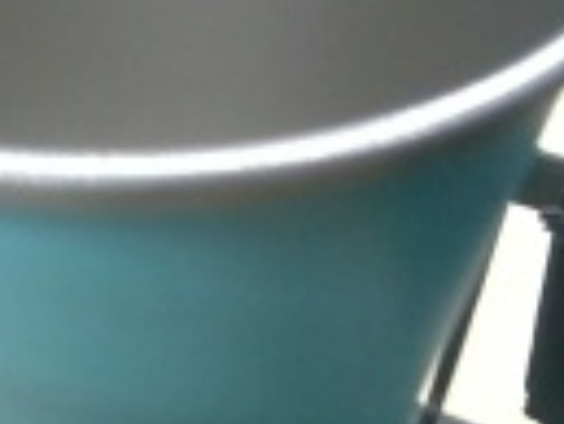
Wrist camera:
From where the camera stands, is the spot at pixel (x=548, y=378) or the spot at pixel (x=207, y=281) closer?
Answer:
the spot at pixel (x=207, y=281)
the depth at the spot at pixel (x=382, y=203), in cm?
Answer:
6.5cm
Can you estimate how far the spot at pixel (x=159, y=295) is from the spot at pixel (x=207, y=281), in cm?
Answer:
0.3cm
